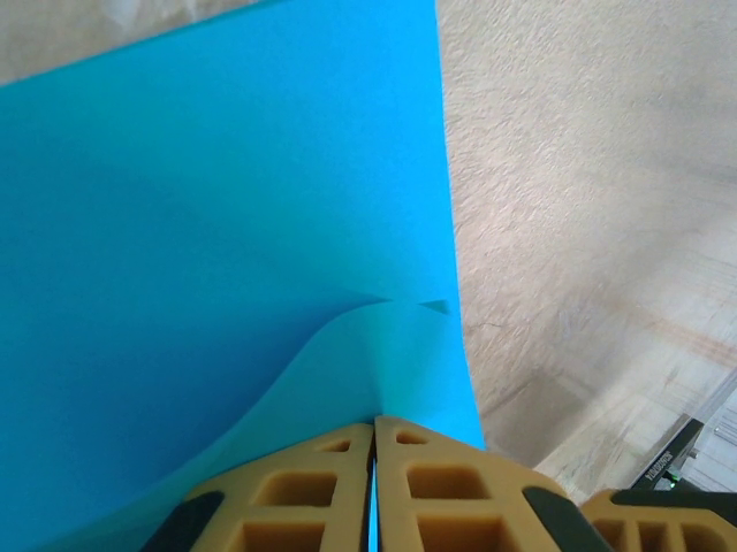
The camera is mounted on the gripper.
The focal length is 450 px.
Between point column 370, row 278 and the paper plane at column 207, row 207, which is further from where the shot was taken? Point column 370, row 278.
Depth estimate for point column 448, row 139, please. 74 mm.
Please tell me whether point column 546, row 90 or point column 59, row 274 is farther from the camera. Point column 546, row 90.
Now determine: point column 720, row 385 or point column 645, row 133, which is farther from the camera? Point column 720, row 385.
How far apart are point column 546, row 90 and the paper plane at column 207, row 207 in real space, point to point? 67 mm.
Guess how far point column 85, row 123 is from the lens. 45 mm.
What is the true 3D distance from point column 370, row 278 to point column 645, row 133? 95 mm.
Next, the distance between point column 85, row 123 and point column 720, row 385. 605 mm.
